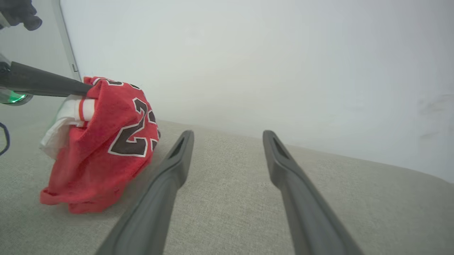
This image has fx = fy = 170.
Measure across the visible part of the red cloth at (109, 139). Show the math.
Physical size ≈ 17.8 cm
Edges: (82, 213), (130, 84)
Size in pixels = √((130 − 82)² + (213 − 84)²) = 138 px
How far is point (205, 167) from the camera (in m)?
0.315
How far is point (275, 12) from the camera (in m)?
0.482
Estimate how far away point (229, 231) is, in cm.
20.9
